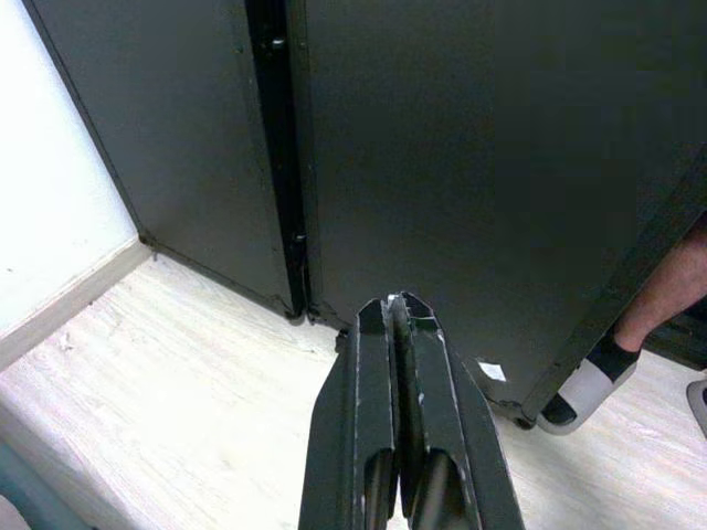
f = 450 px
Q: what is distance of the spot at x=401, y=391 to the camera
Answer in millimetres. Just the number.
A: 80
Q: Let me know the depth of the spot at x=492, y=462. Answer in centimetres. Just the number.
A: 6.7
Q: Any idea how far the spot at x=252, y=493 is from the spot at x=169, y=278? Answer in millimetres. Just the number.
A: 577
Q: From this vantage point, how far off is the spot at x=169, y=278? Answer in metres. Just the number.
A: 1.134
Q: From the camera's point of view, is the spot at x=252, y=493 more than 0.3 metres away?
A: Yes.
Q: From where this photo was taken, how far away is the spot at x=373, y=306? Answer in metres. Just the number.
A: 0.098
